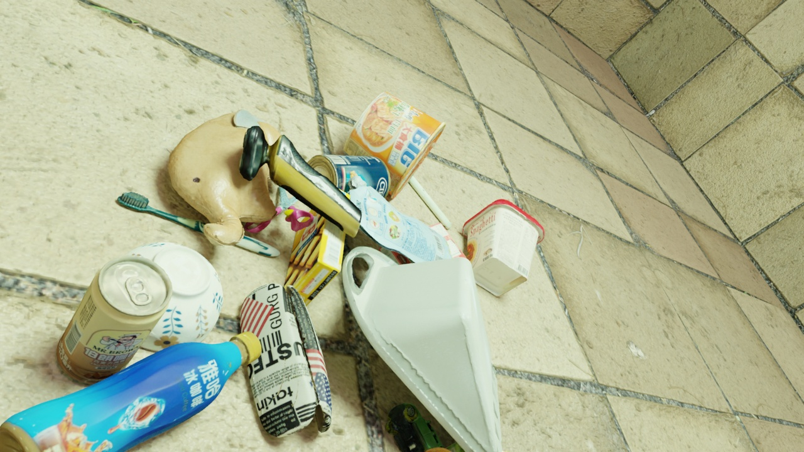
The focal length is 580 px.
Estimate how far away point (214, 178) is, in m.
0.643
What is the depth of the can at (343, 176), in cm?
83.7
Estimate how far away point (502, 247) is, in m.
0.908
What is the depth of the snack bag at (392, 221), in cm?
79.9
